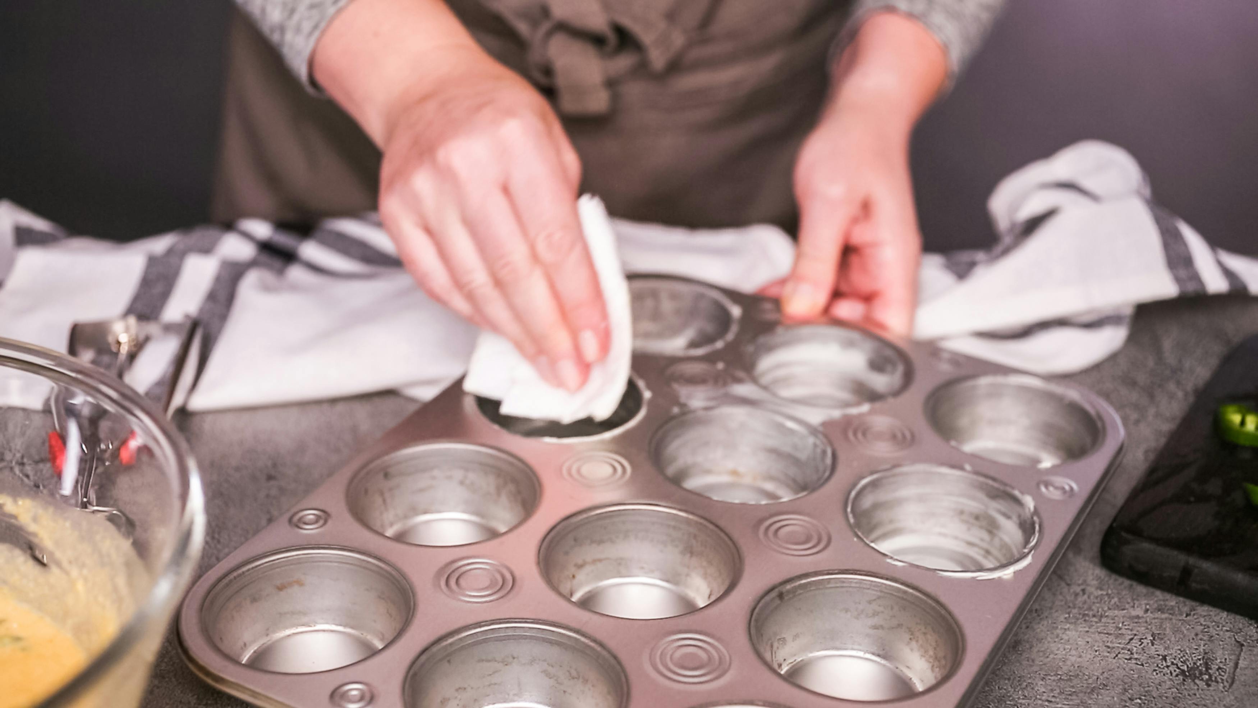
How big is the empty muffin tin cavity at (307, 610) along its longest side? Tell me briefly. Roughly 0.069 metres.
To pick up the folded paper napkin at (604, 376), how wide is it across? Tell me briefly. Something like 0.077 metres.
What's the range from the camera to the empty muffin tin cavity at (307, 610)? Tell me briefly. Depth: 0.584 metres.
